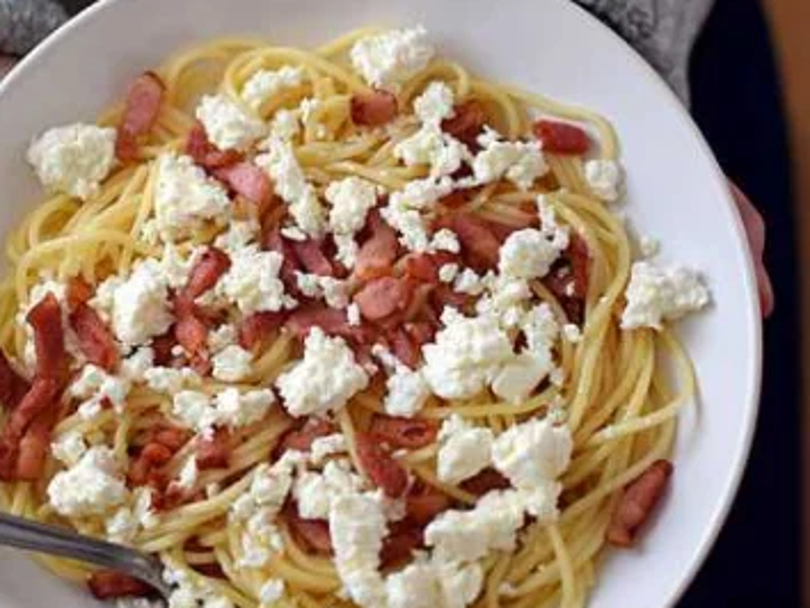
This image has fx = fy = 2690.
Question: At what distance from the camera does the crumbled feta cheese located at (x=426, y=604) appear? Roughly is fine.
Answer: Around 76 centimetres.

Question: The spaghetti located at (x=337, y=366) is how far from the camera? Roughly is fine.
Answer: Maybe 78 centimetres.

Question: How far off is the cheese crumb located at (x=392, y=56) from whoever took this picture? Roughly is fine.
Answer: Depth: 81 centimetres.

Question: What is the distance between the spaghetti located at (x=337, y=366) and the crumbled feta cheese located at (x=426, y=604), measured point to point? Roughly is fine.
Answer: Somewhere around 7 centimetres.

